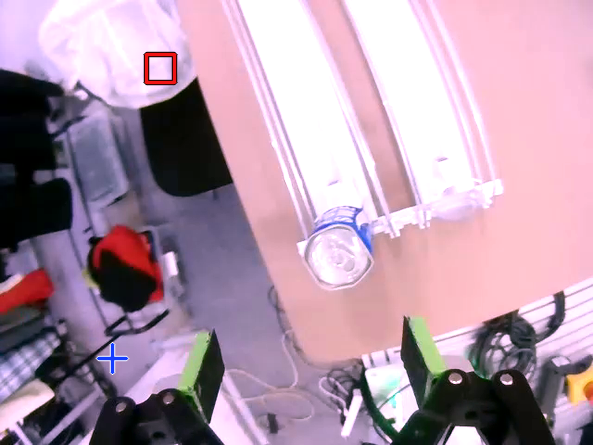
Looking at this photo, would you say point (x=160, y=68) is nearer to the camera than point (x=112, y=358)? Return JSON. {"result": true}
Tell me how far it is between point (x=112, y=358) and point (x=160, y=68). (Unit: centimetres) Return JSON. {"result_cm": 188.7}
